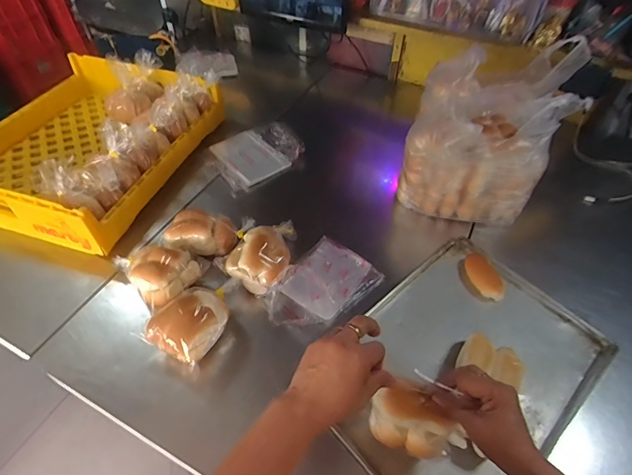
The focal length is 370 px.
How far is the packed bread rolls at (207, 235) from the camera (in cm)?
75.3
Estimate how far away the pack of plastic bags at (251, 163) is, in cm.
98.1
